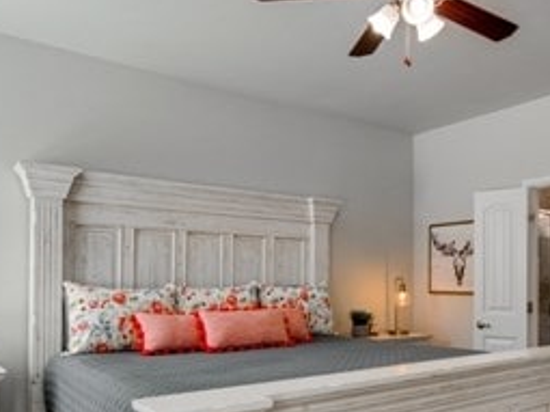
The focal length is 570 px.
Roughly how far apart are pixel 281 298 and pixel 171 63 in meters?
1.66

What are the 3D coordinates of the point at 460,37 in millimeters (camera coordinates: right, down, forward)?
(1064, -933, 3254)

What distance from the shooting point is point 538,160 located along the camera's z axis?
13.6ft

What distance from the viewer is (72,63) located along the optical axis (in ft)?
12.3

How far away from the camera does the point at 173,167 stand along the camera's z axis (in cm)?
401

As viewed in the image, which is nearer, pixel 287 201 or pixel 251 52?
pixel 251 52

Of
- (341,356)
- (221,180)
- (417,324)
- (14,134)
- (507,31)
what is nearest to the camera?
(507,31)

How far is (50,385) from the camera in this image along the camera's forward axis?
3195mm

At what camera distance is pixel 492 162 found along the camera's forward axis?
4.51 m

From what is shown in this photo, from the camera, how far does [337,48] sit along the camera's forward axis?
3.45 meters

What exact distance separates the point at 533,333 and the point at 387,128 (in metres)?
2.15

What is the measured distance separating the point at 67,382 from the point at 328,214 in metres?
2.31

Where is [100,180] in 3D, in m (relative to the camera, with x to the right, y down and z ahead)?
(-1.02, -0.13, 3.65)

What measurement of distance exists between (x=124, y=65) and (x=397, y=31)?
1750 millimetres

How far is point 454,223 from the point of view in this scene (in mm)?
4811

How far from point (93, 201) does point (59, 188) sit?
9.2 inches

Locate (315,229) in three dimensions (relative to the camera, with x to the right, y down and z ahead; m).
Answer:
(0.34, 0.20, 4.42)

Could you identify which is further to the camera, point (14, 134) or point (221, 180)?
point (221, 180)

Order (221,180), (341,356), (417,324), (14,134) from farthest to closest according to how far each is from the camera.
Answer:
(417,324) > (221,180) > (14,134) > (341,356)

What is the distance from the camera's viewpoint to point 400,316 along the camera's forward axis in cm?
489

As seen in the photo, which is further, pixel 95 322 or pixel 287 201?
pixel 287 201

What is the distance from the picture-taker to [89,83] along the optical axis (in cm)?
378

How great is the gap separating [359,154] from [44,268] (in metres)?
2.63
